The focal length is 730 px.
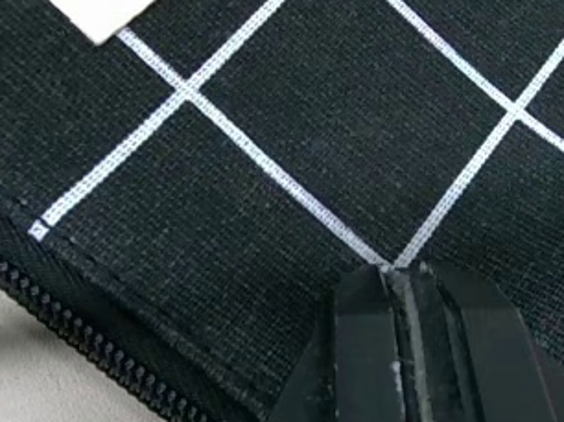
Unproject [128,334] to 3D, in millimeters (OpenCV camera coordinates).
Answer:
(-19, 15, 91)

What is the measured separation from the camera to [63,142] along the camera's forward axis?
95mm

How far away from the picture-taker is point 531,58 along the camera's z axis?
11.8 cm

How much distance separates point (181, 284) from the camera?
91 millimetres

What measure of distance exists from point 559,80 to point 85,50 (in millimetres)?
74

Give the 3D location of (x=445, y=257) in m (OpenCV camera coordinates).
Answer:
(0.023, 0.007, 0.103)

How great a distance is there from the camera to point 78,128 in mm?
96

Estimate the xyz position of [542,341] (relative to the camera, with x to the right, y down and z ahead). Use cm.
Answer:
(3.8, 1.9, 10.3)

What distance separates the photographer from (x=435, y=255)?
0.102 m

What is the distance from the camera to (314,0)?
11.3 centimetres

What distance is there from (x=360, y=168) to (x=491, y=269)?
0.024 m

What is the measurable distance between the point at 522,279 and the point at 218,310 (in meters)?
0.044

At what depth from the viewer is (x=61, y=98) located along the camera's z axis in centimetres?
9.8

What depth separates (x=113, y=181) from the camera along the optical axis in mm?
94

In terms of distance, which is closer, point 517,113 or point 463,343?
point 463,343

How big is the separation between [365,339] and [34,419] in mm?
57

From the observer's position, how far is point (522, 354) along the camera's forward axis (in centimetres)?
6.8

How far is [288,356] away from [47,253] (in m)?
0.032

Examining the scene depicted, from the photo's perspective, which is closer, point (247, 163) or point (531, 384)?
point (531, 384)

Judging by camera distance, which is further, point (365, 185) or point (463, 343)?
point (365, 185)
